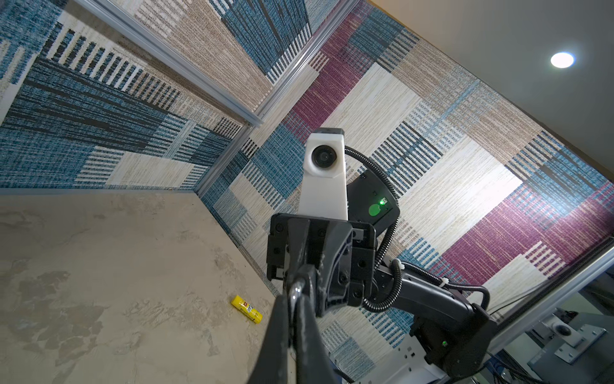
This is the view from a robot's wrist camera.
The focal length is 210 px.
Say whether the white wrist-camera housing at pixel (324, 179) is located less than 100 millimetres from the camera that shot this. Nope.
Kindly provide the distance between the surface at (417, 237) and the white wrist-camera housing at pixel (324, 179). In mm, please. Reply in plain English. 648 millimetres
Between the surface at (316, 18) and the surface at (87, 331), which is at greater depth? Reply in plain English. The surface at (316, 18) is deeper.
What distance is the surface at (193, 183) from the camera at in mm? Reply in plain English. It's 879 millimetres away.
